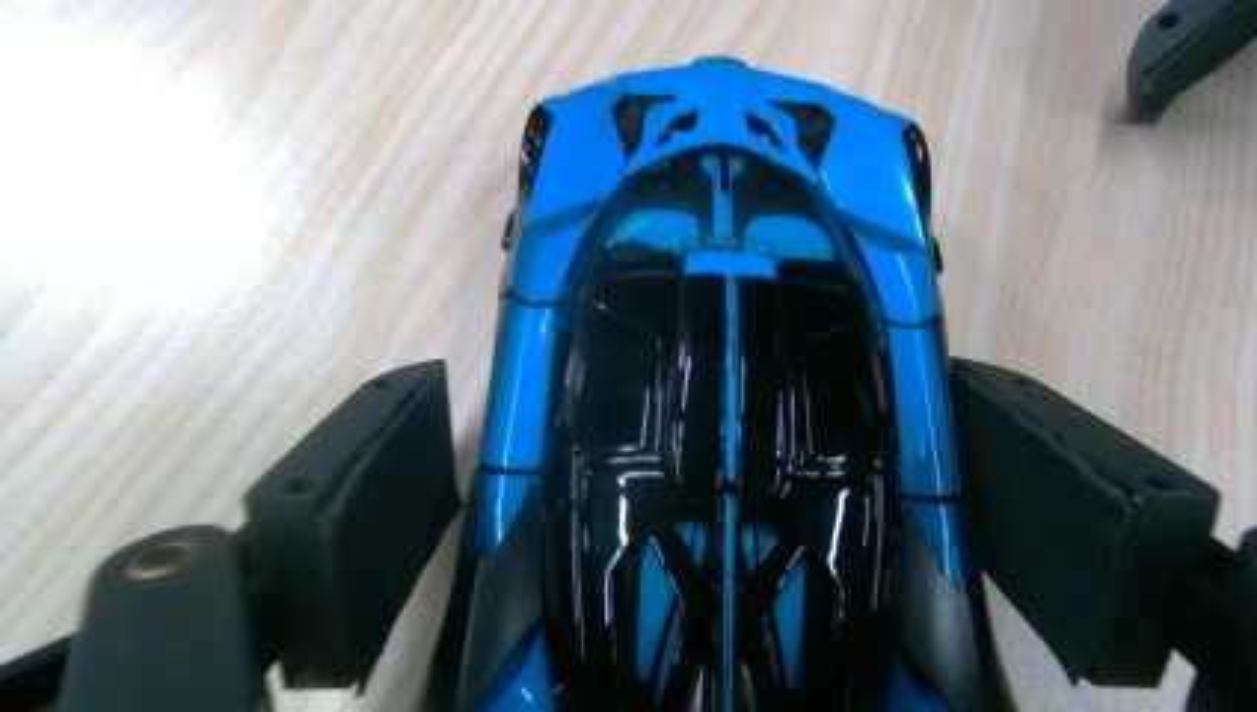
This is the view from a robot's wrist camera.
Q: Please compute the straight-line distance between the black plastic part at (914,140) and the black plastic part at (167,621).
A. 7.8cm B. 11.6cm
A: B.
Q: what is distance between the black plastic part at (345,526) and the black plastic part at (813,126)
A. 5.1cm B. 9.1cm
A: B.
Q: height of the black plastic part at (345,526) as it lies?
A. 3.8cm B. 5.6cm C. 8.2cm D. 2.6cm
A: A.
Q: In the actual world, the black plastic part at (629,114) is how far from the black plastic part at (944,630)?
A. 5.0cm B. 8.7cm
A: B.
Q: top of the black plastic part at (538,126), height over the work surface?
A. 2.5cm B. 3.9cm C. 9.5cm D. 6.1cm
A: A.
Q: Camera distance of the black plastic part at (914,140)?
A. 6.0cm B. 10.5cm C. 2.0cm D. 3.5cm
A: B.
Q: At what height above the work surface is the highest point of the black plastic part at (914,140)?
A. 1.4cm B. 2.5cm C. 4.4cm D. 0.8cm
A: B.
